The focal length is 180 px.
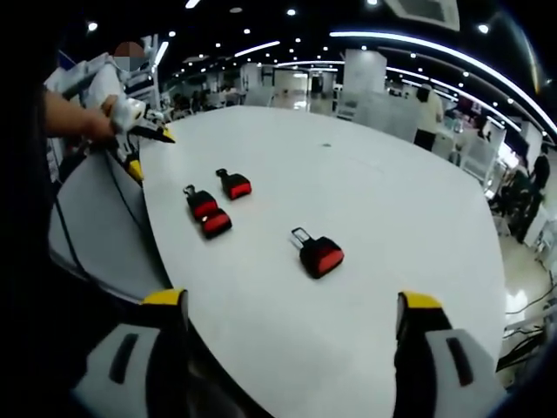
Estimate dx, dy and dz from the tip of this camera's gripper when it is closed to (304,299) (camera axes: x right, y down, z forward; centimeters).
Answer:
(2.0, 4.5, 8.6)

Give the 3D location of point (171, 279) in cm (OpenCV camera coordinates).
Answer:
(-16.6, 9.6, 22.2)

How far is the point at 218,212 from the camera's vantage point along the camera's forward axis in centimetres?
29.4

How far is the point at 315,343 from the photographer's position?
0.166 m

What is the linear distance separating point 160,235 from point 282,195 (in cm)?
25.9

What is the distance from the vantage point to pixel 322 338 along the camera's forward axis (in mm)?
171

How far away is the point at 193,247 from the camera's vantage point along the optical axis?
270 mm

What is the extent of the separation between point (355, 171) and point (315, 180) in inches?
5.65

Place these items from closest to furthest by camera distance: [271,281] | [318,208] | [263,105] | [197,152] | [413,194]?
1. [271,281]
2. [318,208]
3. [413,194]
4. [197,152]
5. [263,105]

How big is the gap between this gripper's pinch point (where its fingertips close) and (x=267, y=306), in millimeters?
97

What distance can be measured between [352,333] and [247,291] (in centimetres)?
14.2

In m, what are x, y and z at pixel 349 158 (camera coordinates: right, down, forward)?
(0.212, -0.182, 0.559)

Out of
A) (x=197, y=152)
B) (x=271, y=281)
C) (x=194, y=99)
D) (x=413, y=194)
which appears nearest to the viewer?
(x=271, y=281)

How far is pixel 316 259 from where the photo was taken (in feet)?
0.754

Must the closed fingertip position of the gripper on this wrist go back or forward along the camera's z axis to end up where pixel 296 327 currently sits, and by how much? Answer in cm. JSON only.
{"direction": "forward", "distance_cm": 5.7}

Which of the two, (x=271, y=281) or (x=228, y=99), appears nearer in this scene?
(x=271, y=281)

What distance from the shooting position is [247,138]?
0.702 metres

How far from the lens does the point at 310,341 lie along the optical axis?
16.8 cm

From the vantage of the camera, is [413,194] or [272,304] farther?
[413,194]

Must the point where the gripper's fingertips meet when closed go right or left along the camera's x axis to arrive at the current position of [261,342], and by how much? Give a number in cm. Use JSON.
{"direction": "left", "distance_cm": 3.0}

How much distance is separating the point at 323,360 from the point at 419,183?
0.550 m

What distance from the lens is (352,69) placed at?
10.917 ft

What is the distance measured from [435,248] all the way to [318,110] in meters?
5.205

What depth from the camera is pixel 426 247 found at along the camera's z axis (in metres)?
0.266

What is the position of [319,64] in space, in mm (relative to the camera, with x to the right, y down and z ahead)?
(1035, -4414, 4027)

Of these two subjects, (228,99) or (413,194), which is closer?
(413,194)

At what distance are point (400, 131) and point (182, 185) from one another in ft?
3.920
